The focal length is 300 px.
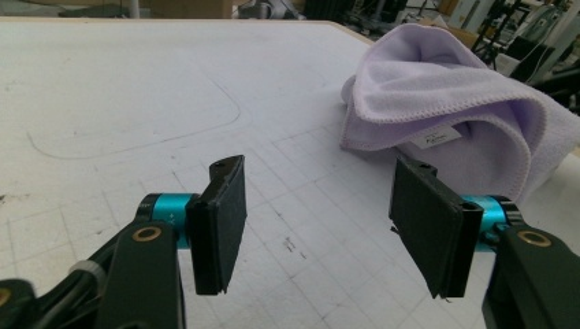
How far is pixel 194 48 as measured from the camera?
33.6cm

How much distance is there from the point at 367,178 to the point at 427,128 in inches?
2.17

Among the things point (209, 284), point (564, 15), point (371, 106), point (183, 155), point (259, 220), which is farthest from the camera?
point (564, 15)

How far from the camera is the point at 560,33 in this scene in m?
2.637

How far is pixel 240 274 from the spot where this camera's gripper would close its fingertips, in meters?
0.065

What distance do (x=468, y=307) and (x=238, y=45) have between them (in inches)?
13.78

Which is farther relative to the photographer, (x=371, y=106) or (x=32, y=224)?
(x=371, y=106)

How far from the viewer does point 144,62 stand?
0.285m

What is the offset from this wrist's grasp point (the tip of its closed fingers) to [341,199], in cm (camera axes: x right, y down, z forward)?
(2.5, 1.6, 8.8)

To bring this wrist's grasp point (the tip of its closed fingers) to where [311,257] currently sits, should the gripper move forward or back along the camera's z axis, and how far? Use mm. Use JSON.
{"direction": "forward", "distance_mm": 48}

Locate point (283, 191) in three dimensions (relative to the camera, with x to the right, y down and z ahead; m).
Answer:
(-0.004, 0.017, 0.195)

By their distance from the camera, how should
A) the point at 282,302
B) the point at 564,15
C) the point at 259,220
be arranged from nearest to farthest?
the point at 282,302, the point at 259,220, the point at 564,15

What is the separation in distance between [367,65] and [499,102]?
11.3cm

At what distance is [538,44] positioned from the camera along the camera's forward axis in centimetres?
267.6

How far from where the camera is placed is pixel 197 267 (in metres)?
0.072

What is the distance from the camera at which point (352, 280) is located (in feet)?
0.513

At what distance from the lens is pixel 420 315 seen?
150mm

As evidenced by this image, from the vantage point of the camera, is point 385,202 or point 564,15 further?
point 564,15

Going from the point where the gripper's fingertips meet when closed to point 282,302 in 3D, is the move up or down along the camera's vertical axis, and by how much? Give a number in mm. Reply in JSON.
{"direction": "down", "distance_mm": 57}

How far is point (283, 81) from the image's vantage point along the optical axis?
32.1cm

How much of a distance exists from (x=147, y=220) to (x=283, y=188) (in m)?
0.128

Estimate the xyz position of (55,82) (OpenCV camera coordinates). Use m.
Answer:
(-0.182, -0.063, 0.229)

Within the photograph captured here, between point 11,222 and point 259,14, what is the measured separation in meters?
2.499

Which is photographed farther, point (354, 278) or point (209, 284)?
point (354, 278)

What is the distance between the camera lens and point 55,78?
233mm

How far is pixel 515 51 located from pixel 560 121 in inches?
132.85

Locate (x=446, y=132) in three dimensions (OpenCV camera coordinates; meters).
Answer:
(0.116, -0.024, 0.220)
